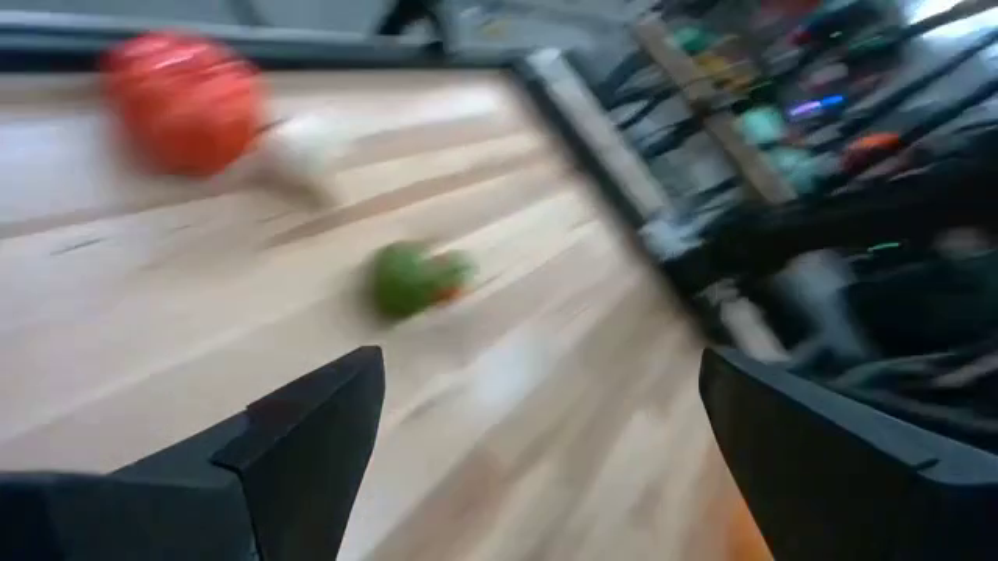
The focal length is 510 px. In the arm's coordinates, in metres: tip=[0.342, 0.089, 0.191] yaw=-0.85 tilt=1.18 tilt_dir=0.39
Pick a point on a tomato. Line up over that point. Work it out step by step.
Tomato: at (181, 88)
Where the gripper would land: (255, 555)
Gap right in the picture: about -0.120 m
Gap up in the picture: about 0.198 m
Picture right, in the arm's axes = (cos(yaw), sin(yaw)) = (cos(-0.85), sin(-0.85)) = (0.660, -0.751)
Picture up, in the arm's axes = (-sin(yaw), cos(yaw)) = (0.751, 0.660)
Move = gap right * picture right + gap up * picture up = -0.120 * (0.660, -0.751) + 0.198 * (0.751, 0.660) = (0.069, 0.221) m
Goal = tip + move = (0.342, 0.089) + (0.069, 0.221) = (0.411, 0.310) m
Distance to move = sqrt(0.069^2 + 0.221^2) = 0.232 m
Already lined up (within 0.02 m)? 0.232 >= 0.02, so no
